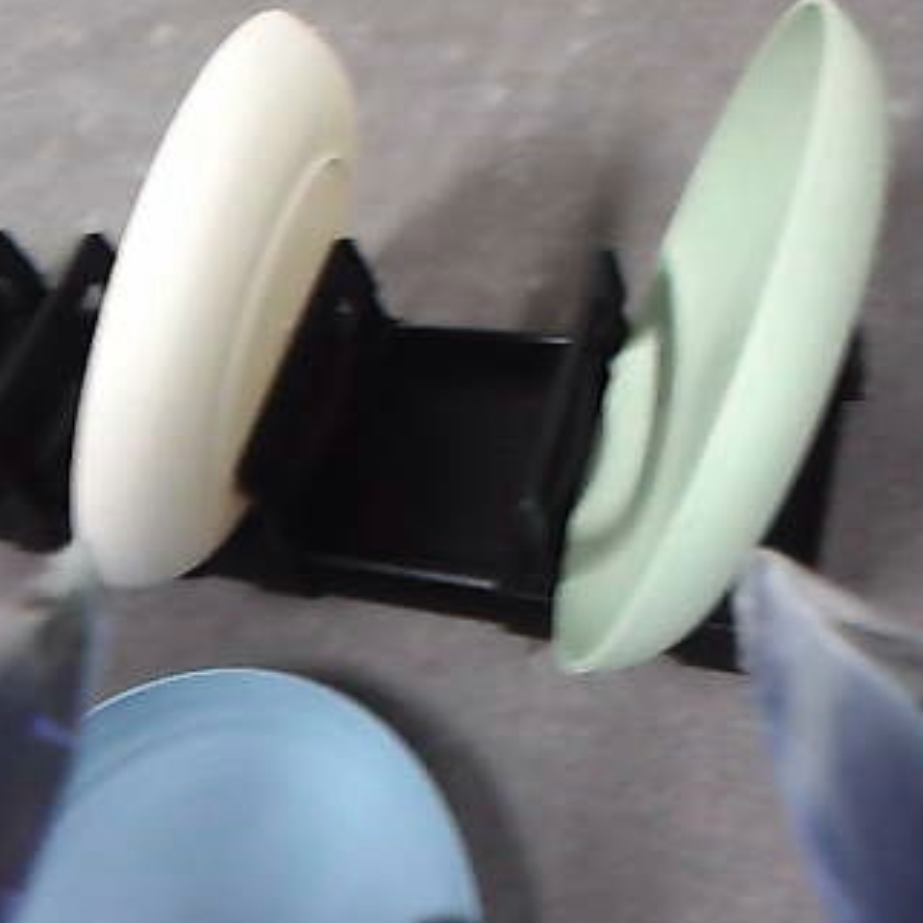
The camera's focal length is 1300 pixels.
The cream-white plate at (217, 330) sits 232 mm from the gripper's fingertips.
